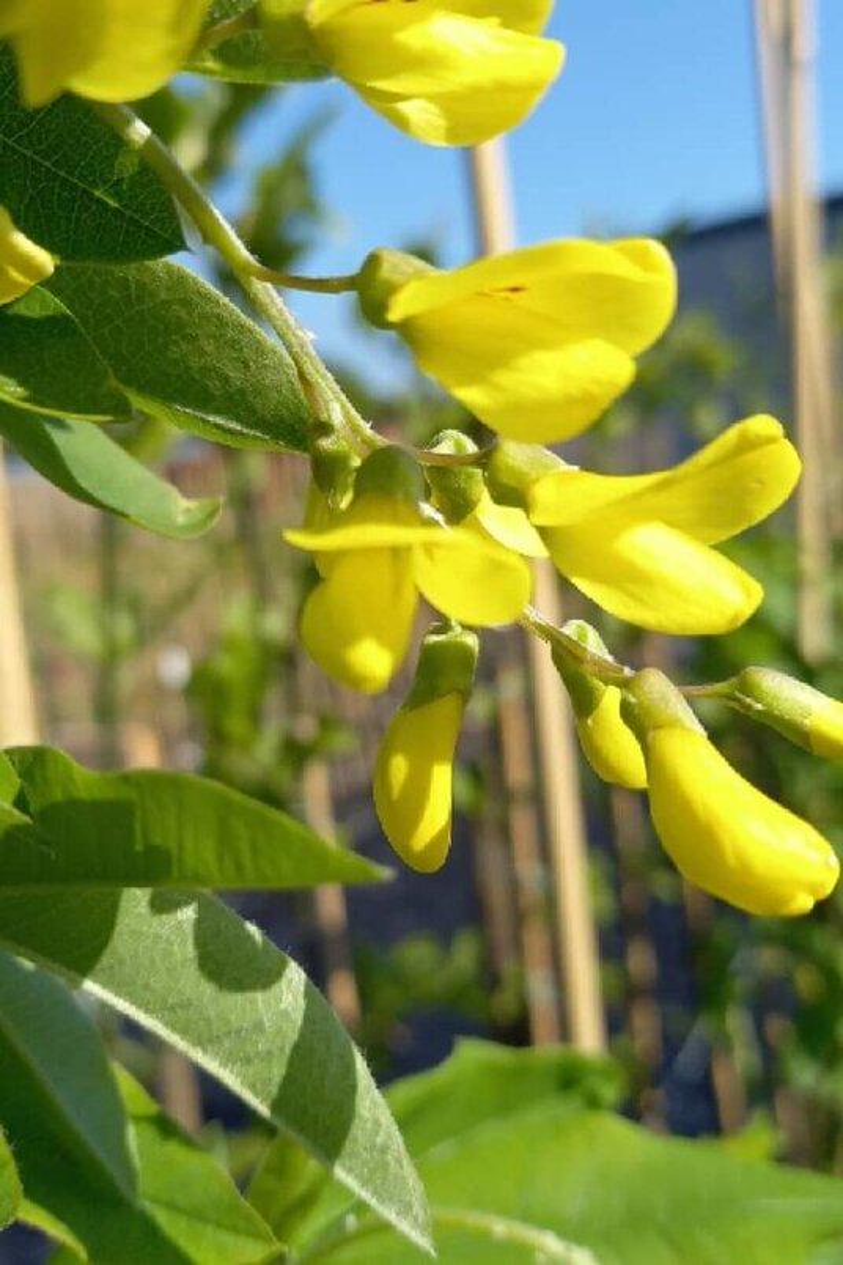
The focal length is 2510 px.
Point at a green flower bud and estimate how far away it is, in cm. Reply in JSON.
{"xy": [600, 713], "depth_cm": 18.7}
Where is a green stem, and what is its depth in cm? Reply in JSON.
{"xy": [242, 272], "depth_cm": 16.7}
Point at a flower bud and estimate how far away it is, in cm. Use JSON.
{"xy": [427, 751], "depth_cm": 18.0}
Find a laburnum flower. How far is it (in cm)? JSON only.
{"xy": [529, 328], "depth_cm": 16.1}
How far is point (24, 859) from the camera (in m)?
0.171
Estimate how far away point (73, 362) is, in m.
0.178
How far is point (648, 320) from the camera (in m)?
0.159
